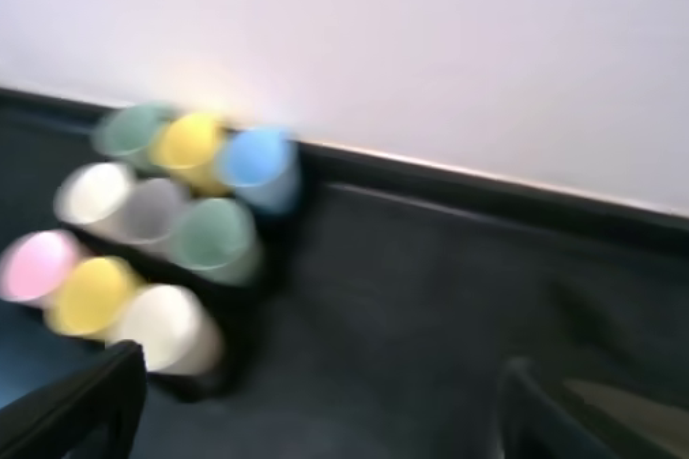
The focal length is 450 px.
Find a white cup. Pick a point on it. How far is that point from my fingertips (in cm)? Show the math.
Where the fingertips would meet: at (322, 355), depth ≈ 9.9 cm
White cup: at (166, 322), depth ≈ 39.1 cm
Forward = object depth - fingertip depth = 39.1 - 9.9 = 29.2 cm
Right of the fingertips ≈ -13.6 cm
Down from the fingertips ≈ 6.1 cm
Total distance = √(forward² + right² + down²) = √(29.2² + (-13.6)² + 6.1²) = 32.8 cm
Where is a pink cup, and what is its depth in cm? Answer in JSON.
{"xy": [40, 259], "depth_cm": 45.2}
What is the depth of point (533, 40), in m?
0.298
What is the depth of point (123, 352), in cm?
8.5
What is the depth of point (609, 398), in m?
0.362
